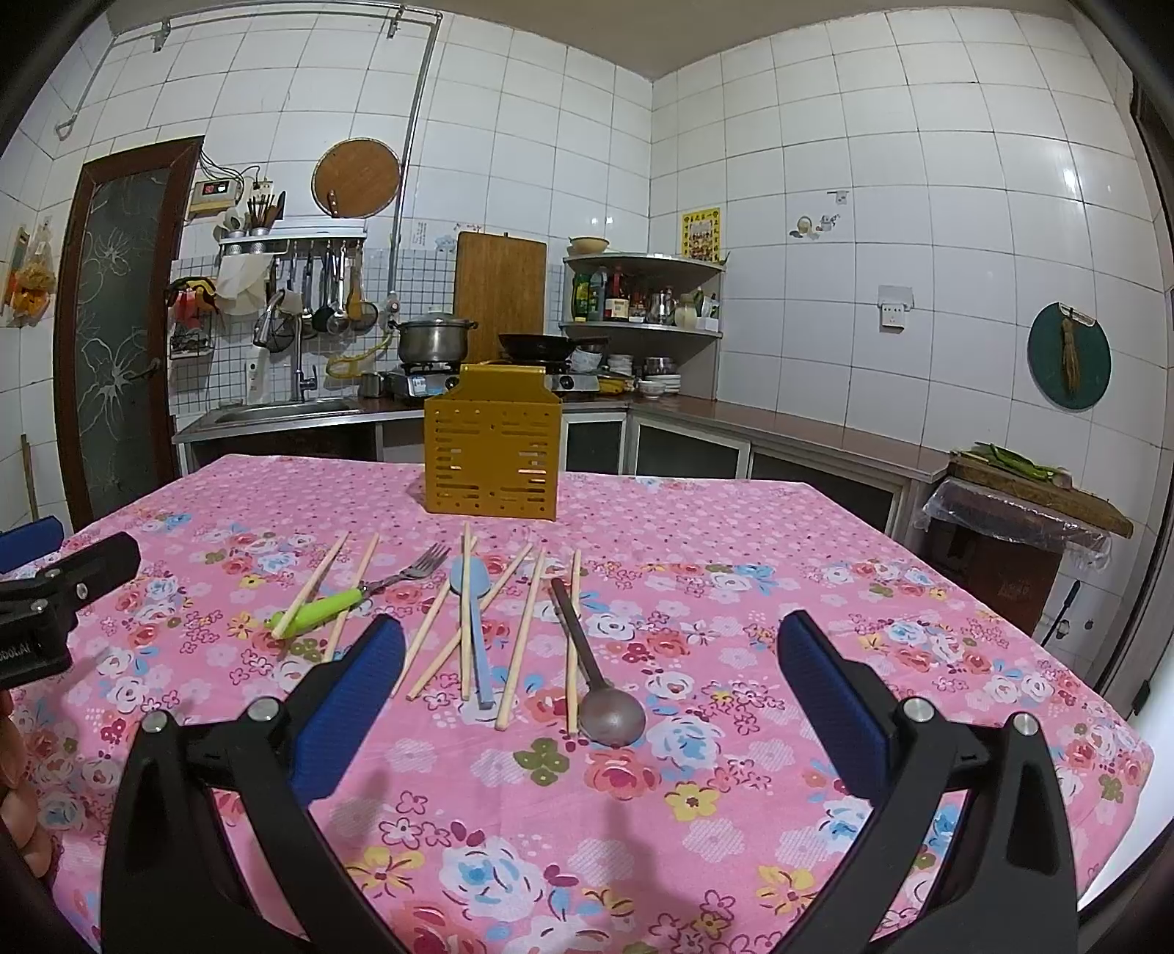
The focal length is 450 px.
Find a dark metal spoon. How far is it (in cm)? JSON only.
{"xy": [613, 718], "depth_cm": 21.9}
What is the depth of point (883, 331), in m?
1.33
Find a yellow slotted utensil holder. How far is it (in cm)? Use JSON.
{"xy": [492, 448], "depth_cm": 48.3}
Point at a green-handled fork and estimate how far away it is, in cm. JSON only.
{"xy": [353, 596], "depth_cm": 29.4}
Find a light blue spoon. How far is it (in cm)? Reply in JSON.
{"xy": [474, 610], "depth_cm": 30.6}
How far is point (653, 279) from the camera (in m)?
1.98
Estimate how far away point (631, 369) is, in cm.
215.2
